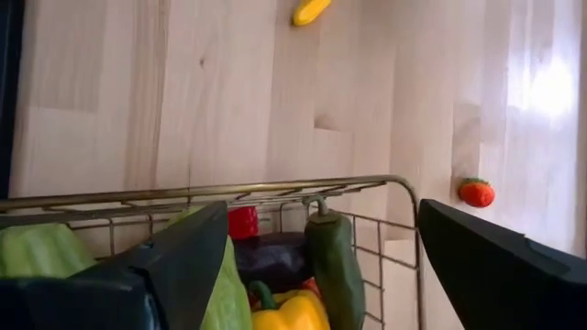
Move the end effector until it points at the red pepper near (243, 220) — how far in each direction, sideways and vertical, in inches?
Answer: Just 2.0 in left and 3.0 in down.
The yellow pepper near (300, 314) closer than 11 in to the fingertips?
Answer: yep
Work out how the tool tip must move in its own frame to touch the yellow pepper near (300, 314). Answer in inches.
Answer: Using the gripper's own axes, the move from the fingertips to the yellow pepper near (300, 314) is 0.2 in left, 4.4 in down and 2.3 in forward.
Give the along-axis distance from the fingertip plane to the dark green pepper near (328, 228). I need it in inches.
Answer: Estimated 3.6 in.
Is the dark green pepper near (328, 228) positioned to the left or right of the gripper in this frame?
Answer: The dark green pepper near (328, 228)? right.
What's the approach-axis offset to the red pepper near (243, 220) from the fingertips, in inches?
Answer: 4.8 in.
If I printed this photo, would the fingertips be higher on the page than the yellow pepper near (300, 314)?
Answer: Yep.
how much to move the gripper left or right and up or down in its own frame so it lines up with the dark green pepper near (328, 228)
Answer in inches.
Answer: The gripper should go 0.6 in right and 2.6 in down.
